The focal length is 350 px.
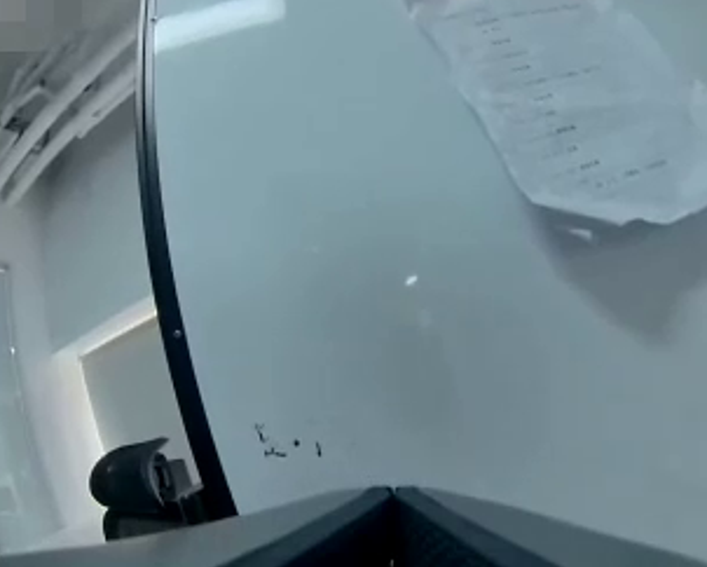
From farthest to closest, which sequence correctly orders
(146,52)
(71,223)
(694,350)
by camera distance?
(71,223) → (146,52) → (694,350)

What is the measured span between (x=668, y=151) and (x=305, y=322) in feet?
0.95

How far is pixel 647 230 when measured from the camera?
208mm

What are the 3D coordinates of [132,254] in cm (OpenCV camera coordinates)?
(-115.6, -17.0, 172.6)

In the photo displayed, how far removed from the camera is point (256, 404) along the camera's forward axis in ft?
0.77

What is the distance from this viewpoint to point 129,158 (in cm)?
181.0

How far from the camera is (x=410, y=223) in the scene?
0.24 meters

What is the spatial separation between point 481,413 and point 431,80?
246 mm

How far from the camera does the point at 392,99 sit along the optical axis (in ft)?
0.84

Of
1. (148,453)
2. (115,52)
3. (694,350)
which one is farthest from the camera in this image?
(115,52)

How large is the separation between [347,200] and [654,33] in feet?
1.04

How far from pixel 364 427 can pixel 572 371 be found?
14.4 cm

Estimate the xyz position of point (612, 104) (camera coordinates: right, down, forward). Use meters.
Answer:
(0.189, -0.140, 0.214)

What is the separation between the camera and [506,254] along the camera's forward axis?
22.2cm

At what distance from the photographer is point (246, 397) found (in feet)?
0.77

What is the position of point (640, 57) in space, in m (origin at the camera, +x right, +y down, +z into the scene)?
(0.231, -0.197, 0.217)

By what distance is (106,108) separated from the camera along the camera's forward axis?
1.60m

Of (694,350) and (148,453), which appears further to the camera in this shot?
(148,453)

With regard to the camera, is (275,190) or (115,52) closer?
(275,190)

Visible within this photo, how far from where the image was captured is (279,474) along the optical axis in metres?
0.22

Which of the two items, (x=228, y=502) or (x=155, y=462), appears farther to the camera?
(x=155, y=462)

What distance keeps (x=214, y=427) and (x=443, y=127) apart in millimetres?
272

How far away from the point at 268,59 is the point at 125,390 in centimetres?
215.5
